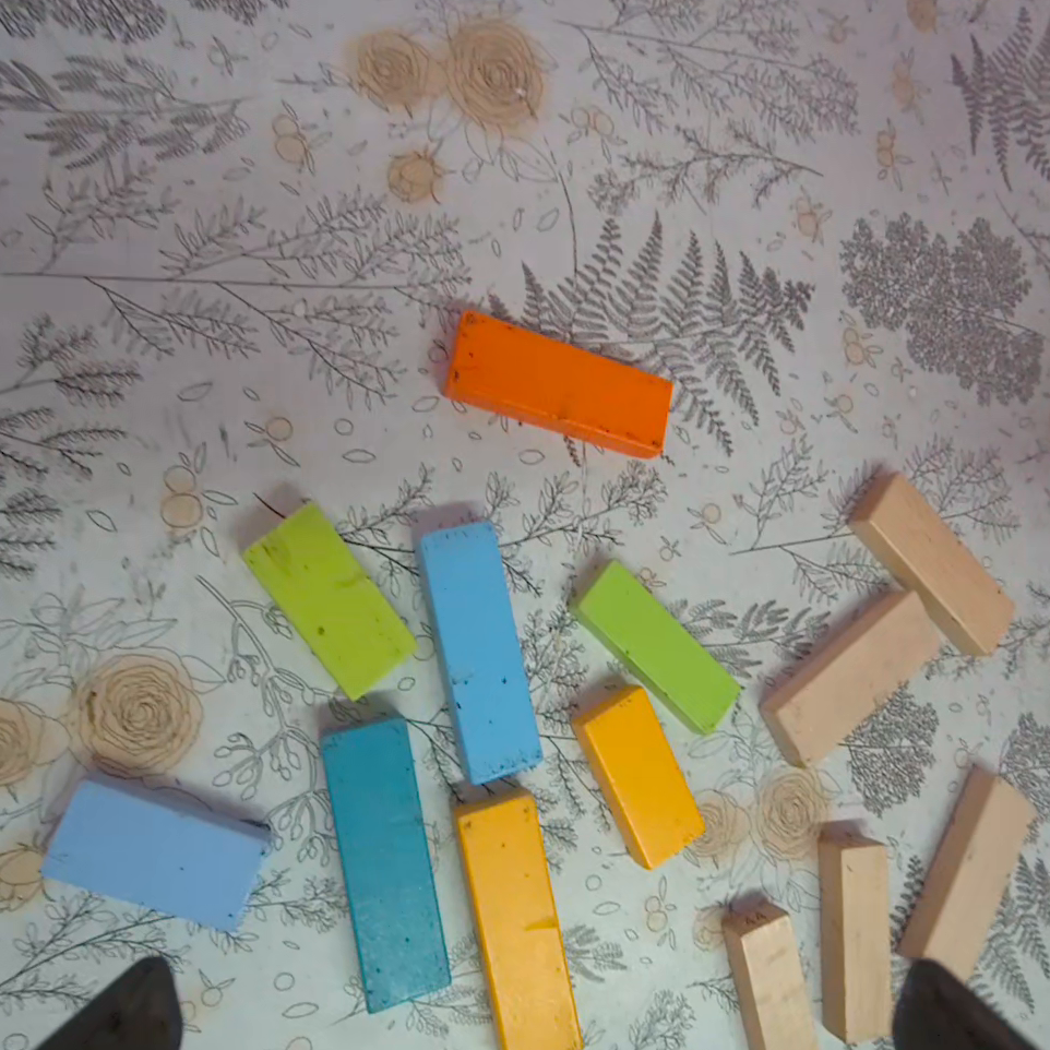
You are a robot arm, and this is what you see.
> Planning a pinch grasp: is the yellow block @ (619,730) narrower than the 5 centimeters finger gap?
Yes
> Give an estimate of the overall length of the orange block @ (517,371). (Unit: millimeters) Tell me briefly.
Lengthwise, the orange block @ (517,371) comes in at around 87 millimeters.
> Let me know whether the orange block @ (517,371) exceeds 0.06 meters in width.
No
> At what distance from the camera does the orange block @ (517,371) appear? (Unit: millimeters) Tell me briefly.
In camera coordinates, the orange block @ (517,371) has a depth of 273 millimeters.
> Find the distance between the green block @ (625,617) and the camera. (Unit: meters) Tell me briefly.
The range from the camera to the green block @ (625,617) is 0.285 meters.
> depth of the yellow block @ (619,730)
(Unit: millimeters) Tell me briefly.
From the viewpoint of this photo, the yellow block @ (619,730) is 279 millimeters away.
